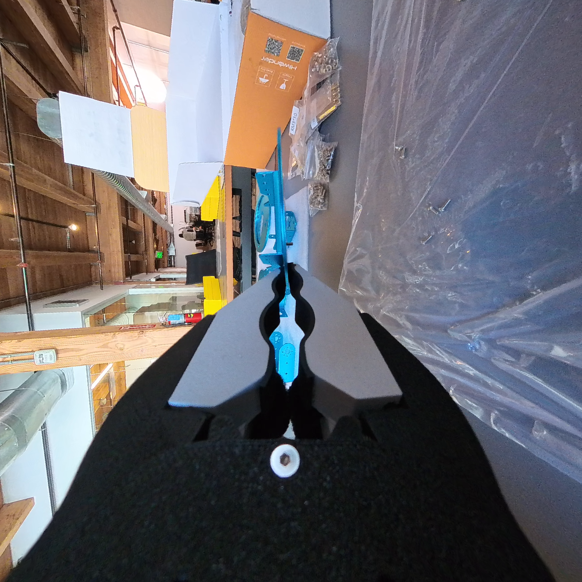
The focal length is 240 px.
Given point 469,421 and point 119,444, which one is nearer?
point 119,444

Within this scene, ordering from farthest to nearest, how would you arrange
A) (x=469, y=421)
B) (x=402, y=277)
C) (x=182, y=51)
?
(x=182, y=51) > (x=402, y=277) > (x=469, y=421)

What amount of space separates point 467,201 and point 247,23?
0.898ft

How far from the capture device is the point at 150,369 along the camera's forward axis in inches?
2.89

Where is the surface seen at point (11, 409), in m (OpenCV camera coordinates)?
(-2.593, 1.103, 2.264)

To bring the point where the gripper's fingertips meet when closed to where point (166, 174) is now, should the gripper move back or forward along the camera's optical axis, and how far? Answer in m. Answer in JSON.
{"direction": "forward", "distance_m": 0.957}

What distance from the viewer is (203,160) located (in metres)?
0.673

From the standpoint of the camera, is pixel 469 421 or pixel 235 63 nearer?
pixel 469 421

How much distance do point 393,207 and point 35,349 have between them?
9.635 feet

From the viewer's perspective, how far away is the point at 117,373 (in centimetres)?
460.0

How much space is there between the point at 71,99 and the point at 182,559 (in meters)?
1.399

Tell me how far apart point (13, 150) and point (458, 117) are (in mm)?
5972

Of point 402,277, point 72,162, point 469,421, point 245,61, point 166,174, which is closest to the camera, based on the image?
point 469,421

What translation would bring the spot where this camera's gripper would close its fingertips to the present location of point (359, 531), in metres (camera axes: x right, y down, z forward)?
(0.012, 0.055, -0.112)

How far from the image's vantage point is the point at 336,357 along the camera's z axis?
3.04 inches

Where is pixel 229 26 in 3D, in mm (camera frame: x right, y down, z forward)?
(-121, -515, 476)

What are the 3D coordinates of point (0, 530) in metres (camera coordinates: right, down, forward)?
(-3.527, 2.913, 2.964)

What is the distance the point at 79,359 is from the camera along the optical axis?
2157 millimetres

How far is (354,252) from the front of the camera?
0.227 metres

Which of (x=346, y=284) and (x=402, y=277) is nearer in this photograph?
(x=402, y=277)

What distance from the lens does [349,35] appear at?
22.8 cm

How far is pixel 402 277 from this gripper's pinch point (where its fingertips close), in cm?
8.3

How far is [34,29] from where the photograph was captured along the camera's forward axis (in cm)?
379.9

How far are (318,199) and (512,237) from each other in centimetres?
20.2

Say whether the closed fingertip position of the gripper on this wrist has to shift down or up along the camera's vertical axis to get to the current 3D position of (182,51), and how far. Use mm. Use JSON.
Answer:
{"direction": "up", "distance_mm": 566}

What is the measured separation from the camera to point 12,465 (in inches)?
130.20

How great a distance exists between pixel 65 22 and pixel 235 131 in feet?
26.659
